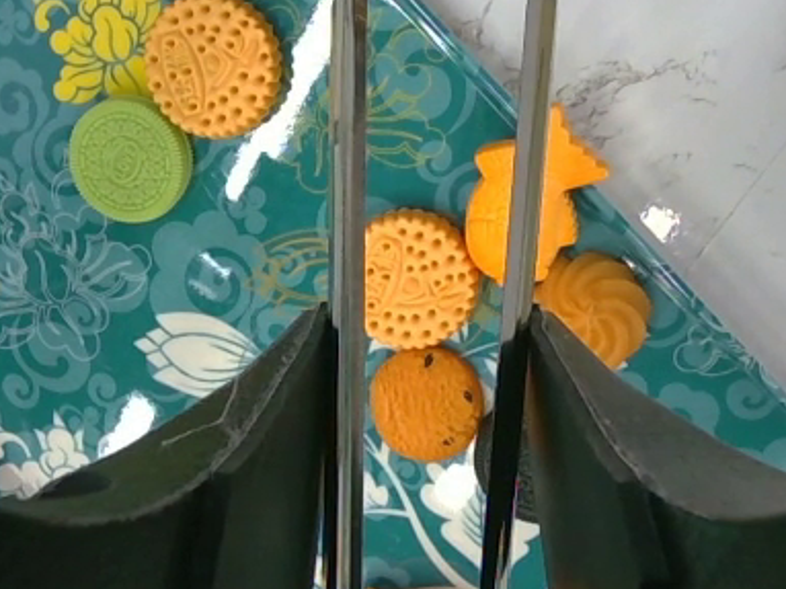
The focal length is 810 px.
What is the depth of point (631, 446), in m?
0.085
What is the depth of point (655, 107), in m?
0.259
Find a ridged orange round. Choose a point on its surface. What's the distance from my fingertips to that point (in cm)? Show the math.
Where the fingertips would meet: at (427, 331), depth ≈ 14.9 cm
Ridged orange round: at (210, 48), depth ≈ 26.3 cm
Ahead = object depth − fingertip depth = 26.3 − 14.9 = 11.4 cm
Right of the fingertips ≈ -7.3 cm
Down from the fingertips ≈ -7.7 cm
Straight-line distance = √(ahead² + right² + down²) = √(11.4² + (-7.3)² + (-7.7)²) = 15.6 cm
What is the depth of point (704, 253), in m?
0.266
